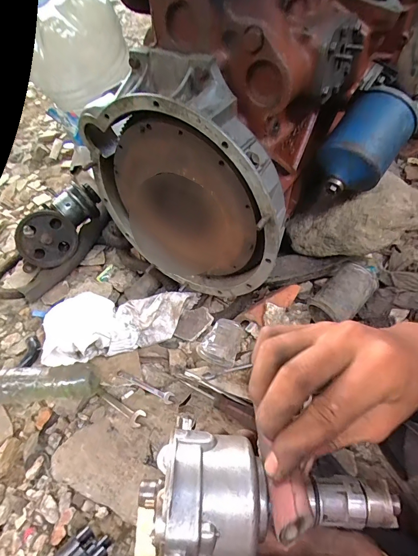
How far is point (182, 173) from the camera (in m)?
0.525
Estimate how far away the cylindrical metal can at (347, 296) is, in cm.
65.1
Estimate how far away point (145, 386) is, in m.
0.642
